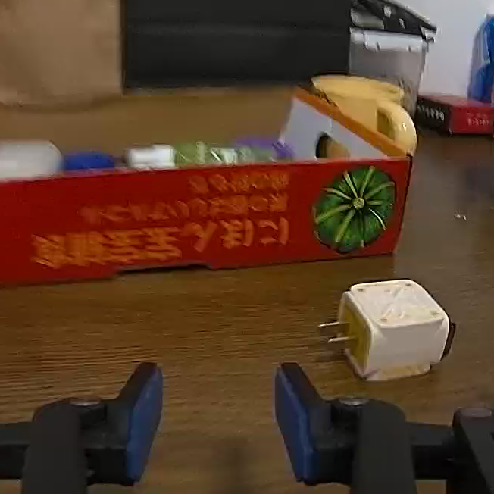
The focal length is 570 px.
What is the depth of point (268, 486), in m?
0.202
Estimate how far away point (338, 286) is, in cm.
34.0
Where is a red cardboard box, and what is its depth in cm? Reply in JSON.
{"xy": [148, 232], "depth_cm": 33.1}
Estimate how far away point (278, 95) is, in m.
0.545
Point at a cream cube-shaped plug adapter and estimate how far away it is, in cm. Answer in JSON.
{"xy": [392, 330], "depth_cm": 24.8}
